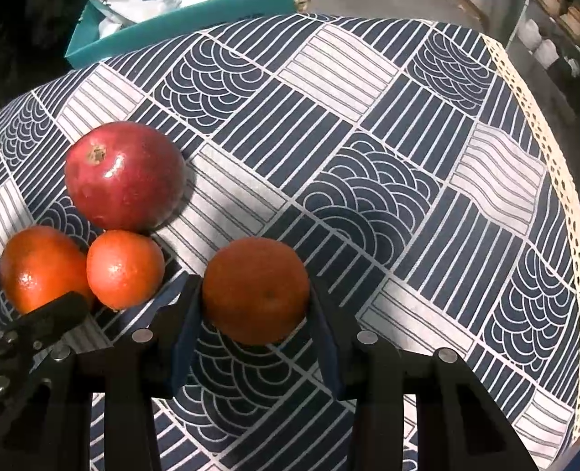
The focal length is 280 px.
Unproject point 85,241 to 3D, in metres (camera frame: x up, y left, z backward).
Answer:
(-0.007, 0.144, -0.163)

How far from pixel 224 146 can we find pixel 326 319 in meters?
0.138

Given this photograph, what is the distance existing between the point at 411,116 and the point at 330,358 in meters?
0.178

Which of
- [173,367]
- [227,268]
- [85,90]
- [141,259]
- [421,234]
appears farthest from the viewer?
[85,90]

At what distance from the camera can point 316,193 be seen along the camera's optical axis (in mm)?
171

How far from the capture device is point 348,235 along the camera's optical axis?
16.2 centimetres

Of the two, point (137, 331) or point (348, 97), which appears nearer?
point (137, 331)

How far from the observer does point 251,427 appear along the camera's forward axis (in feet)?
0.412

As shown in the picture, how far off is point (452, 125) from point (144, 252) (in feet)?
0.731

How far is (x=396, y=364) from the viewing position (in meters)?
0.069

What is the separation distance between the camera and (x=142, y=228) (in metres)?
0.144

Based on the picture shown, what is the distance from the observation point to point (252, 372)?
0.457ft

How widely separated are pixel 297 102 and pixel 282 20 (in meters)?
0.088

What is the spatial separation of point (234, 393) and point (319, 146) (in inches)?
6.29

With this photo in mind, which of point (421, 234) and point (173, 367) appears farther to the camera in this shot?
point (421, 234)

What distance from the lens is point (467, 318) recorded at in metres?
0.140

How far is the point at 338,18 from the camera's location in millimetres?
192

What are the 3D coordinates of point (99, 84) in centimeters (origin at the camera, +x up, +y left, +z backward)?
(13.3, 16.5, -18.0)

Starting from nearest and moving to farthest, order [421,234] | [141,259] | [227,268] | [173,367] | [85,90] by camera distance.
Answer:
[173,367], [227,268], [141,259], [421,234], [85,90]

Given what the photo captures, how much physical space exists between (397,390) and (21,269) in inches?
6.67

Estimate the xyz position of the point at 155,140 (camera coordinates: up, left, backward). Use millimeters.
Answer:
(50, 71, -131)

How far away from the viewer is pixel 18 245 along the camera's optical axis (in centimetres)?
10.0

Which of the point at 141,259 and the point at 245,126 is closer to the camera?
the point at 141,259
